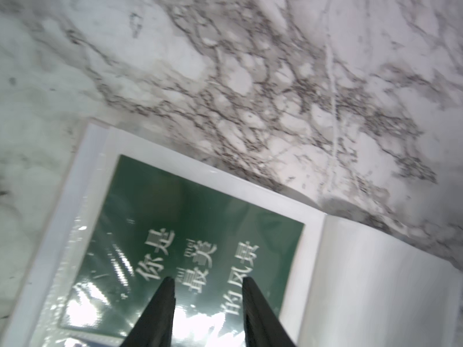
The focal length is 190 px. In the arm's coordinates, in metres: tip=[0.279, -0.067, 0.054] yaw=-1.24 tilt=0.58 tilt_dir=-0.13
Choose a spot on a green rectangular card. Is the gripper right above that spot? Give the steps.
Green rectangular card: at (172, 228)
Spot straight below the gripper: (190, 260)
Gap right in the picture ≈ -0.011 m
Gap up in the picture ≈ 0.021 m
Picture right, in the arm's axes = (cos(yaw), sin(yaw)) = (cos(-1.24), sin(-1.24)) = (0.325, -0.946)
Picture up, in the arm's axes = (-sin(yaw), cos(yaw)) = (0.946, 0.325)
Move = gap right × picture right + gap up × picture up = -0.011 × (0.325, -0.946) + 0.021 × (0.946, 0.325) = (0.016, 0.017) m
New position = tip + move = (0.279, -0.067) + (0.016, 0.017) = (0.295, -0.050) m
Distance to move = √(0.016² + 0.017²) = 0.023 m
Lined up (within 0.02 m)? 0.023 ≥ 0.02, so no
